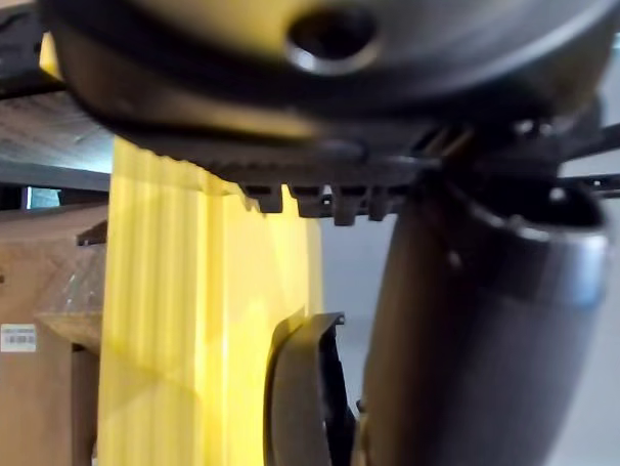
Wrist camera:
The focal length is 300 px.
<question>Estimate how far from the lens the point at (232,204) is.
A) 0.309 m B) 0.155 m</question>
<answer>B)</answer>
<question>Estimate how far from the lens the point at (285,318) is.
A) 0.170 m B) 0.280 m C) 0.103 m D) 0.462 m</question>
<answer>B)</answer>
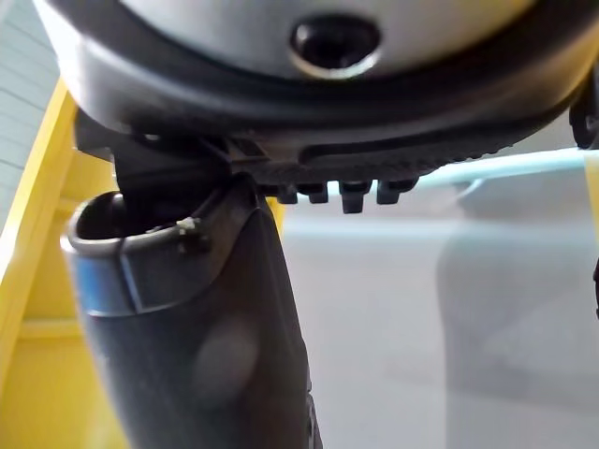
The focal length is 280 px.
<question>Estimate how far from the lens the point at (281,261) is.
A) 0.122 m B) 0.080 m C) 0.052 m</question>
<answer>B)</answer>
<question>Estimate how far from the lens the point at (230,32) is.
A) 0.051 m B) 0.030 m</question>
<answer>A)</answer>
